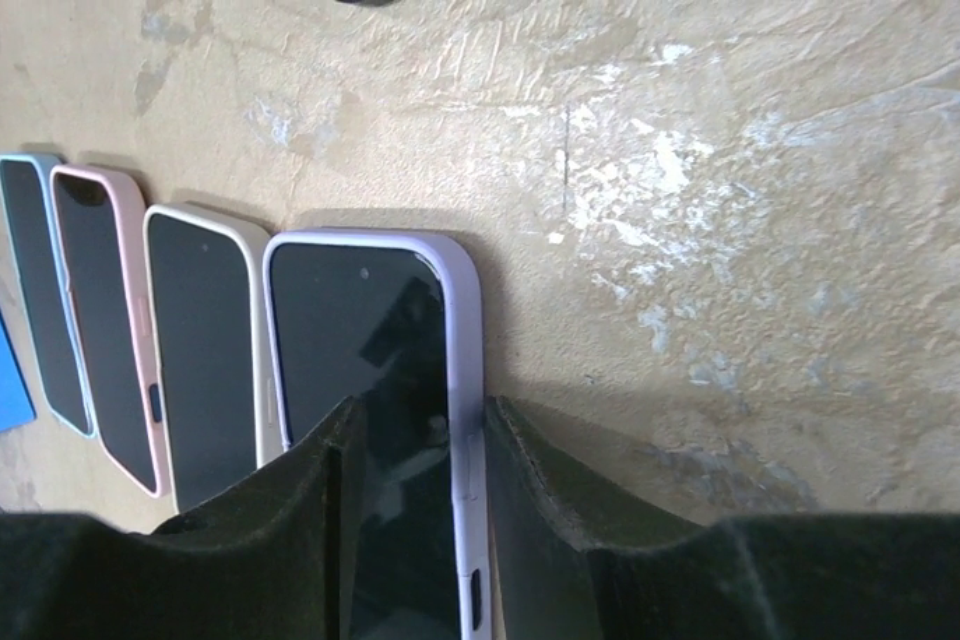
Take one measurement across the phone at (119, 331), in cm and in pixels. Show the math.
Physical span ≈ 15.1 cm
Edge pixels: (92, 166), (147, 492)
Span in pixels = √((147 - 92)² + (492 - 166)²) = 331 px
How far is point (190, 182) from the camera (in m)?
0.221
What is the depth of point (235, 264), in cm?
19.1
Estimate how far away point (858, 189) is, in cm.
9.4
